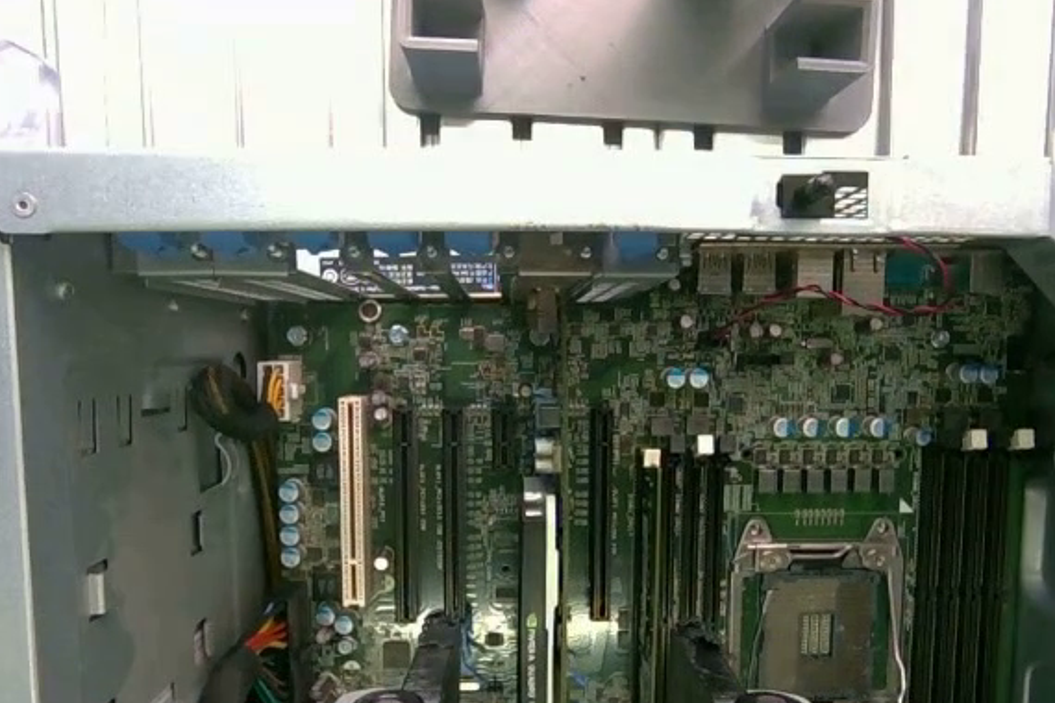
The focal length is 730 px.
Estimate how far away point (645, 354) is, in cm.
30.6
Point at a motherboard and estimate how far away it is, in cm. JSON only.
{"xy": [559, 472], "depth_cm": 24.2}
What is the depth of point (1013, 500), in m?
0.315
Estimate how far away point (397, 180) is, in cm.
15.1
